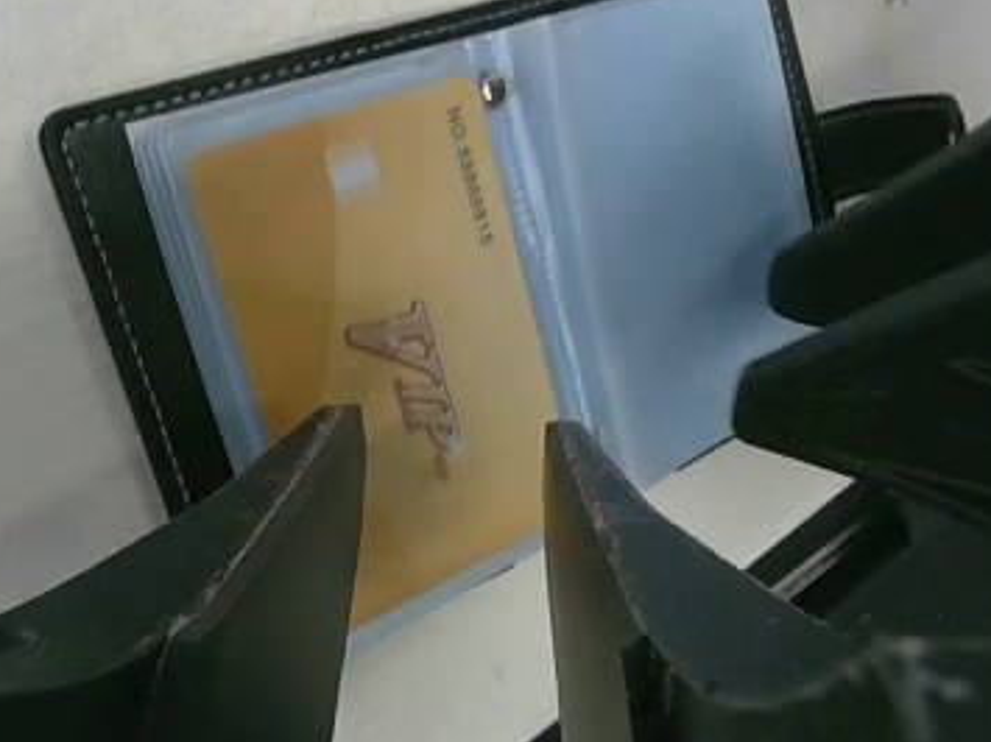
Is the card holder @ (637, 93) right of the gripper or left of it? Right.
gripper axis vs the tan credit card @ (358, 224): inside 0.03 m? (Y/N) Y.
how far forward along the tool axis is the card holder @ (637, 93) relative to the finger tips Approx. 9.1 cm.
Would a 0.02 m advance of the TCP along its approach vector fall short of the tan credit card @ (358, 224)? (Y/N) Y.
